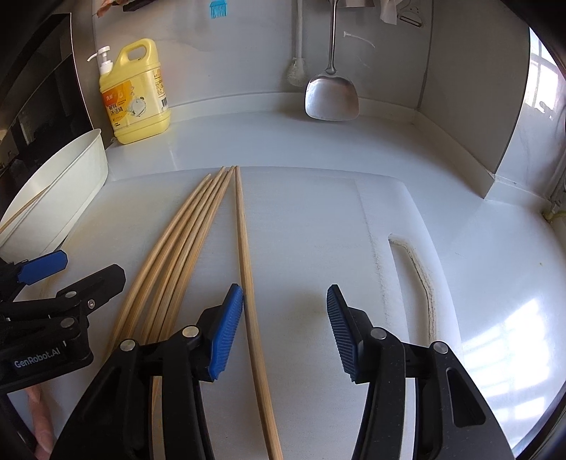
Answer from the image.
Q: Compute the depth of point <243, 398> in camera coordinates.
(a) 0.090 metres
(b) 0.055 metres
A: a
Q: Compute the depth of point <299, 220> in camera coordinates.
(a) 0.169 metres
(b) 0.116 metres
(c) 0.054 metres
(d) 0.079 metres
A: a
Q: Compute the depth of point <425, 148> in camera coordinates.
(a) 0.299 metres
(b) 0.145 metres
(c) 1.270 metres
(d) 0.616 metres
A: a
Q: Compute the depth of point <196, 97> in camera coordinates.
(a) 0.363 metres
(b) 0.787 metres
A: a
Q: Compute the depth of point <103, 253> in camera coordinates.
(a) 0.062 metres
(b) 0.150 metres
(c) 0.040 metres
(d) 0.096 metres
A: b
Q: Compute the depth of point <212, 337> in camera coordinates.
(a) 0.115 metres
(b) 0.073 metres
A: b
